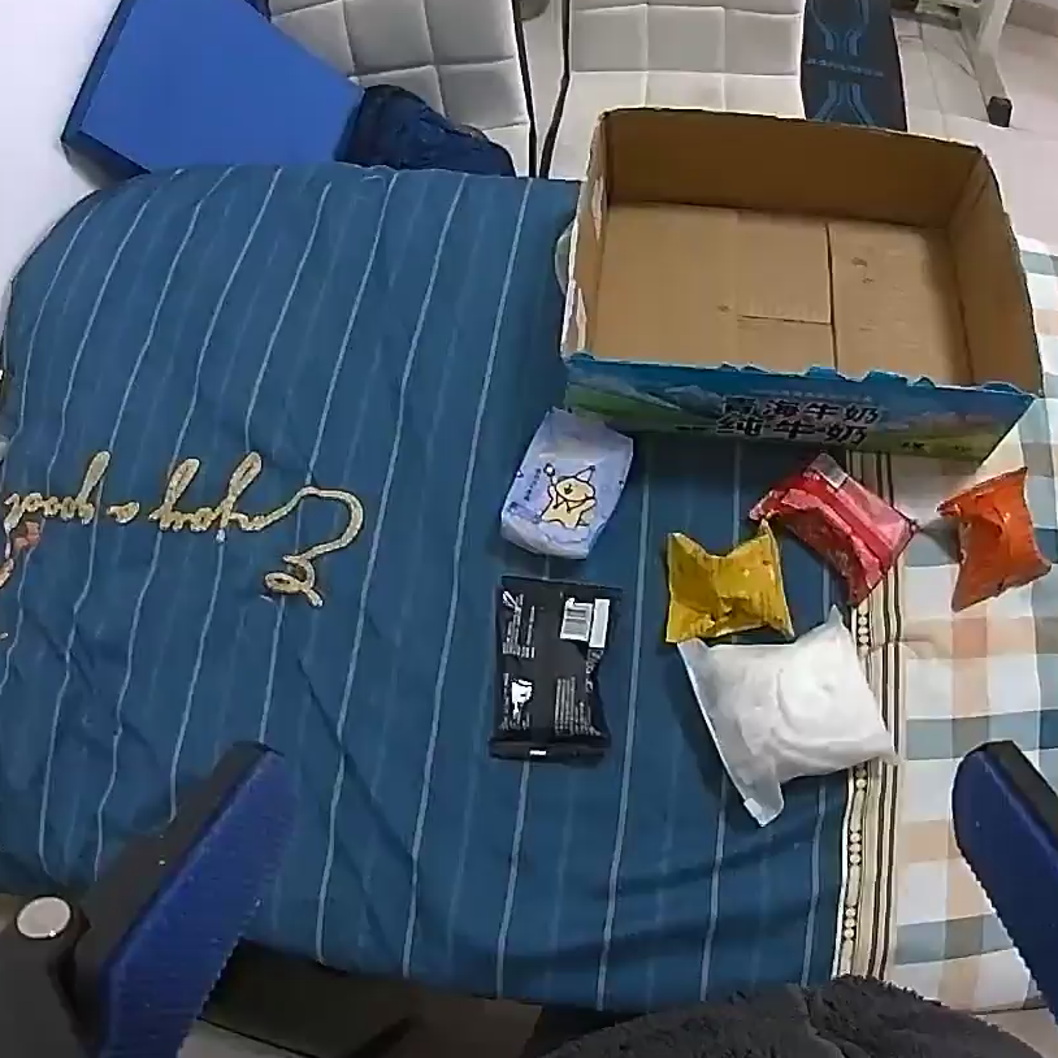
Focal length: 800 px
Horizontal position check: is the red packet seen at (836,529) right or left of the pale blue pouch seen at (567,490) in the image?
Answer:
right
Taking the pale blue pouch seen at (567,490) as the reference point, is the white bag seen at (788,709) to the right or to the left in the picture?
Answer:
right
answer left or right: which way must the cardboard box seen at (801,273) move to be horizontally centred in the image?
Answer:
left
